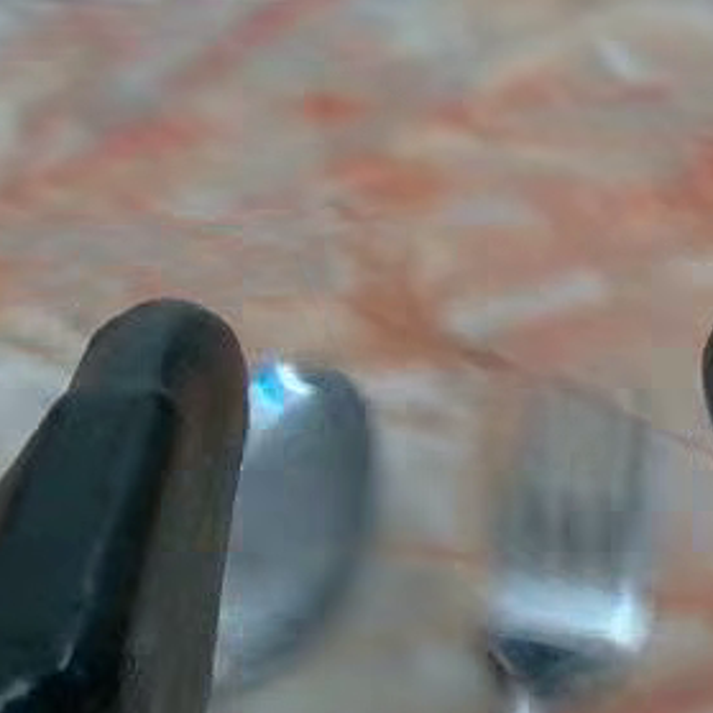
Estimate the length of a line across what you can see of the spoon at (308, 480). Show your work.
Actual span ≈ 5.2 cm
Edge pixels: (284, 663), (323, 369)
Span in the image = √((323 - 284)² + (663 - 369)²) = 297 px
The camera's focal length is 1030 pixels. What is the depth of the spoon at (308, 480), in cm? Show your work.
Distance = focal length × actual span / span in the image = 1030 × 5.2 / 297 = 18.0 cm
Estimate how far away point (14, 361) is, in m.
0.251
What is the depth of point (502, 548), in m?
0.178
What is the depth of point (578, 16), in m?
0.332
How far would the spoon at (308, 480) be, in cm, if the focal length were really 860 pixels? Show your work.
Distance = focal length × actual span / span in the image = 860 × 5.2 / 297 = 15.1 cm
